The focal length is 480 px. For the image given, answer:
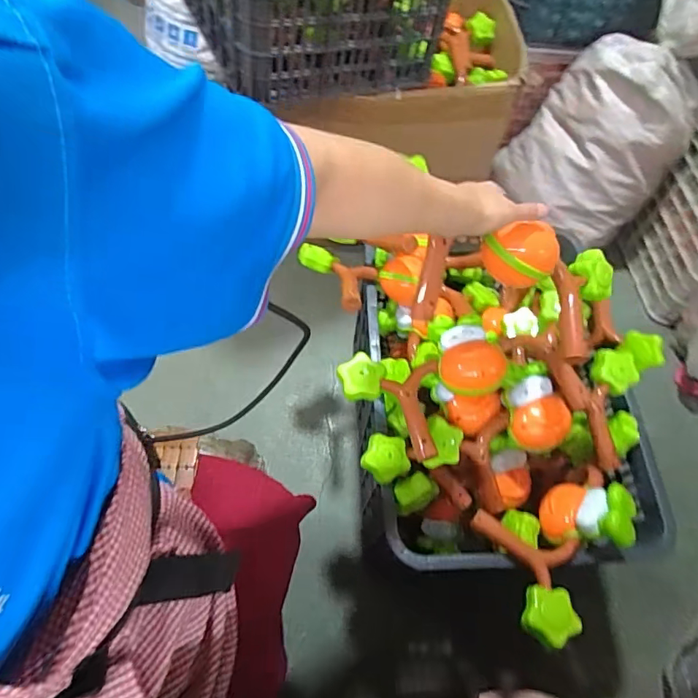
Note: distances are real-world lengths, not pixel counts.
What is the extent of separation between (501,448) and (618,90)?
928mm

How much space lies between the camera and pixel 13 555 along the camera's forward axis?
0.178m

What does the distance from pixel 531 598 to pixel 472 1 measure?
1.310 m

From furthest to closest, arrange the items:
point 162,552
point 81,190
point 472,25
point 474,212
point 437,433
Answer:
point 472,25, point 437,433, point 474,212, point 162,552, point 81,190

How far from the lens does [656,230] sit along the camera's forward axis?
4.287 ft

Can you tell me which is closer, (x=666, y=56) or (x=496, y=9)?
(x=666, y=56)

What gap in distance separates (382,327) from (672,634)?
0.784 metres

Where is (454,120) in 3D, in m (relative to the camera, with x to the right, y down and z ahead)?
(0.224, -0.483, 1.022)

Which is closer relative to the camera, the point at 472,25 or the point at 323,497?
the point at 323,497

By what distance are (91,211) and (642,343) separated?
84.6 cm

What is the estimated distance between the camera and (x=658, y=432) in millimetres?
1250

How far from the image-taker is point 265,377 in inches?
46.37

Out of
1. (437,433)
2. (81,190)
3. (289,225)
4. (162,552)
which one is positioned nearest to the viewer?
(81,190)

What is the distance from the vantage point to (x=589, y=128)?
1193 mm

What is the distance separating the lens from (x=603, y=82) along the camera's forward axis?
112.9 centimetres

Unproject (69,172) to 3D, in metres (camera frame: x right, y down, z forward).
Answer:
(-0.070, -0.045, 0.122)

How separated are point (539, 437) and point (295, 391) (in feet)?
2.041

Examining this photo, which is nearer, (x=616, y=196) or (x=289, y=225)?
(x=289, y=225)

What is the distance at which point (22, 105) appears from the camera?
0.107m

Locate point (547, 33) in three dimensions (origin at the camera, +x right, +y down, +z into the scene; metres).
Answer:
(0.522, -0.830, 1.268)

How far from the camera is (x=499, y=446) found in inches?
28.18

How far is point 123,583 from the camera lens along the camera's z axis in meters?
0.310

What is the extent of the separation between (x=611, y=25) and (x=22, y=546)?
5.163 feet
